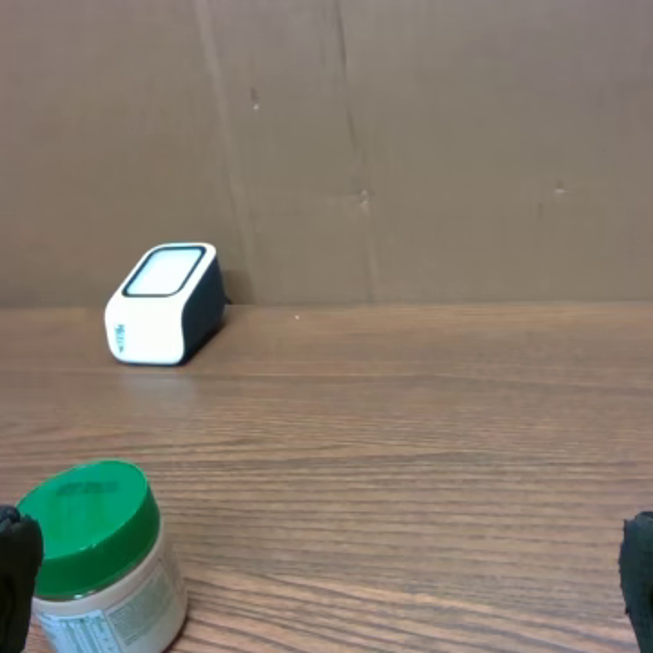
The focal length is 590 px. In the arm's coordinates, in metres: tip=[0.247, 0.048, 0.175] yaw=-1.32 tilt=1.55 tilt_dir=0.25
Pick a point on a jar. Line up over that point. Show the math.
Jar: pixel (111, 586)
Spot straight below the gripper: below the image
Offset right in the image ≈ -0.119 m
Offset up in the image ≈ 0.111 m
Image right, in the arm's axes = (cos(yaw), sin(yaw)) = (cos(-1.32), sin(-1.32)) = (0.248, -0.969)
Image up, in the arm's axes = (-sin(yaw), cos(yaw)) = (0.969, 0.248)
Move = offset right · image right + offset up · image up = -0.119 · (0.248, -0.969) + 0.111 · (0.969, 0.248) = (0.078, 0.143) m
Target = tip + move = (0.247, 0.048) + (0.078, 0.143) = (0.325, 0.191) m
Length of the move = √(0.078² + 0.143²) = 0.163 m
Lined up already (within 0.02 m)? 0.163 ≥ 0.02, so no
